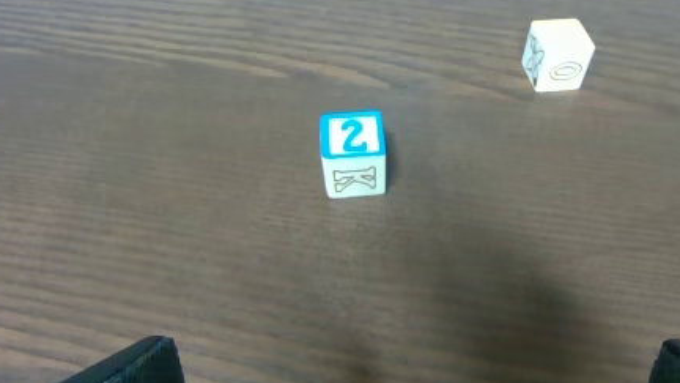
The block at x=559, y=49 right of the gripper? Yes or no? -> yes
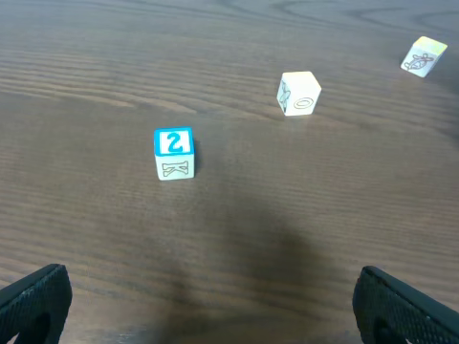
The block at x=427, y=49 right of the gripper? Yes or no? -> yes
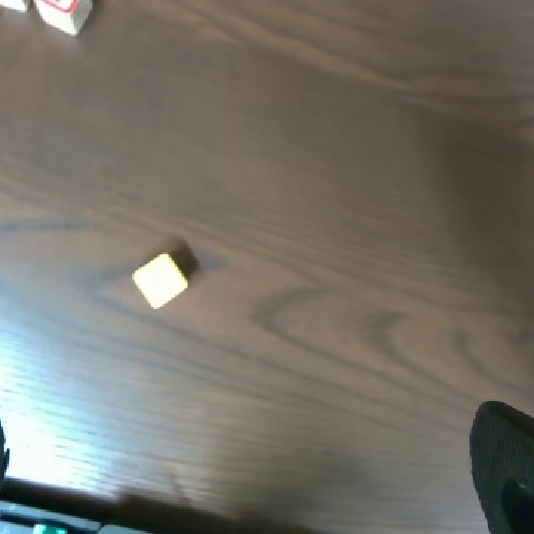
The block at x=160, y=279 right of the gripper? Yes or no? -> no
